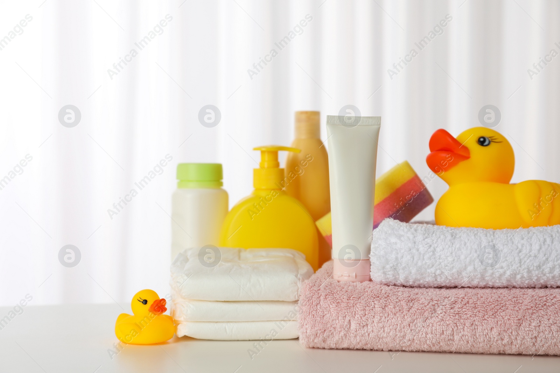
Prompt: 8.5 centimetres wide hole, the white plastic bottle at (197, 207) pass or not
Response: Yes

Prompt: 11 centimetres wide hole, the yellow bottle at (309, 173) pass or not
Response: Yes

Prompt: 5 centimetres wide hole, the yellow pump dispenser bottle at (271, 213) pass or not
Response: No

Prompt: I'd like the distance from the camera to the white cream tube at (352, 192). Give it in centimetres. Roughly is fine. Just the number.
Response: 58

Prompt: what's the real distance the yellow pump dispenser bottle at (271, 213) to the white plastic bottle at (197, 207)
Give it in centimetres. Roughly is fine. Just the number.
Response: 8

